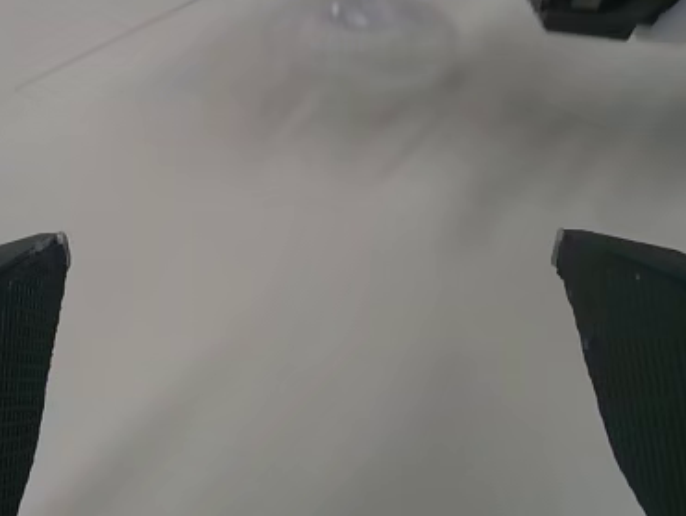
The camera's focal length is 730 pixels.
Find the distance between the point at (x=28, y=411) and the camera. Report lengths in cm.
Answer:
Seen from the camera, the point at (x=28, y=411) lies at a depth of 8.3 cm.
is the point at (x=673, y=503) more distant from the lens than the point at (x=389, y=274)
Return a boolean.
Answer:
false
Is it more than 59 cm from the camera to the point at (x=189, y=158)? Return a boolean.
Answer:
false
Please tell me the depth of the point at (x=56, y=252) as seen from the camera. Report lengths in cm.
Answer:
The depth of the point at (x=56, y=252) is 9.7 cm.
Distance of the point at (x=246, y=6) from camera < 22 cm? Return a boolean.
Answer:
false
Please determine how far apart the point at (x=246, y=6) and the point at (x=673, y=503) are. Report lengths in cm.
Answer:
The direct distance between the point at (x=246, y=6) and the point at (x=673, y=503) works out to 33.0 cm.
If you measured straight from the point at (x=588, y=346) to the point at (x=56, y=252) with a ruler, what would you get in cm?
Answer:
The distance of the point at (x=588, y=346) from the point at (x=56, y=252) is about 7.3 cm.
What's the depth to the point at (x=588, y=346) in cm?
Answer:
The estimated depth of the point at (x=588, y=346) from the camera is 10.2 cm.
